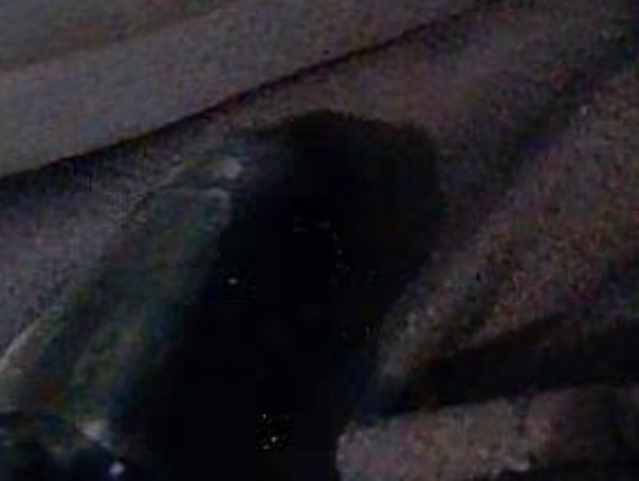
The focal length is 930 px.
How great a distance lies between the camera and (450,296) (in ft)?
0.281

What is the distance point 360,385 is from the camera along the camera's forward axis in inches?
3.41

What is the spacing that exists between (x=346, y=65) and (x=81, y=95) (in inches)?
1.18

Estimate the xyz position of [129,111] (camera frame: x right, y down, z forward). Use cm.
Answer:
(-2.0, -1.4, 10.5)

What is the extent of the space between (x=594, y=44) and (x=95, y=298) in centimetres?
5.5

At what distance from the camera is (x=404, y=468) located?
0.245 ft

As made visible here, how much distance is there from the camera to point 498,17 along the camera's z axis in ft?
0.318

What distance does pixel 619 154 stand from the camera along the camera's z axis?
0.084 meters

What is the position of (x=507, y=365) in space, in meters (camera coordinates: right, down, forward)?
(0.017, 0.011, 0.082)

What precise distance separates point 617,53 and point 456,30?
0.019m

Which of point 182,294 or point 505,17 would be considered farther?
point 505,17

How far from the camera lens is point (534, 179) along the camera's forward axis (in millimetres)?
87

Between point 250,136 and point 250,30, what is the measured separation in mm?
22

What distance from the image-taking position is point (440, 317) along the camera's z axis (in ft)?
0.279

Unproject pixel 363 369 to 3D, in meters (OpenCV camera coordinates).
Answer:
(0.004, 0.012, 0.088)

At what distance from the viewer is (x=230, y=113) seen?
106 millimetres

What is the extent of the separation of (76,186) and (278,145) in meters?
0.029

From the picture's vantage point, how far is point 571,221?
8.4 cm

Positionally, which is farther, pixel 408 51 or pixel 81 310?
pixel 408 51
